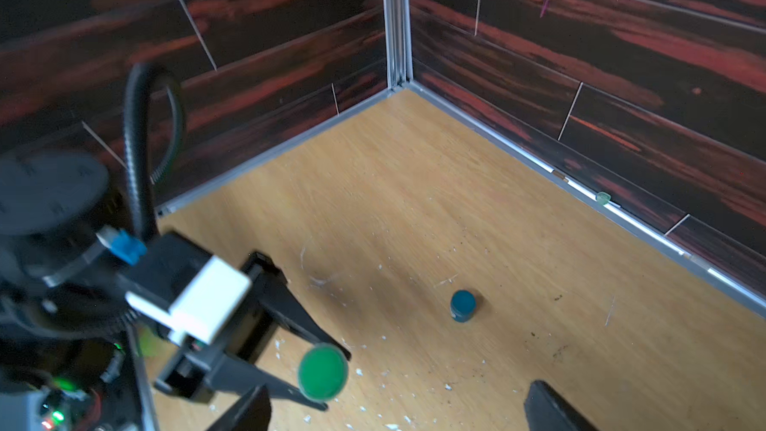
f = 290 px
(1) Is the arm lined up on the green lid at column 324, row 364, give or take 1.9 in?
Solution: no
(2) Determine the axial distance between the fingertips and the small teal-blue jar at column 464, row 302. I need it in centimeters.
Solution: Approximately 24.7 cm.
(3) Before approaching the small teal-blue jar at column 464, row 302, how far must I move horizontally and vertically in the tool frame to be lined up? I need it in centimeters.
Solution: Go 9.6 cm to the right and 16.1 cm down.
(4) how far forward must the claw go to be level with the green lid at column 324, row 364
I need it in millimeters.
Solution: 66 mm in the pointing direction.
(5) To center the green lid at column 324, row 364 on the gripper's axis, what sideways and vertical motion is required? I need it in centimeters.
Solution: In gripper coordinates, pointing the fingers straight at the green lid at column 324, row 364 calls for a shift of 4.3 cm to the left and 6.2 cm down.
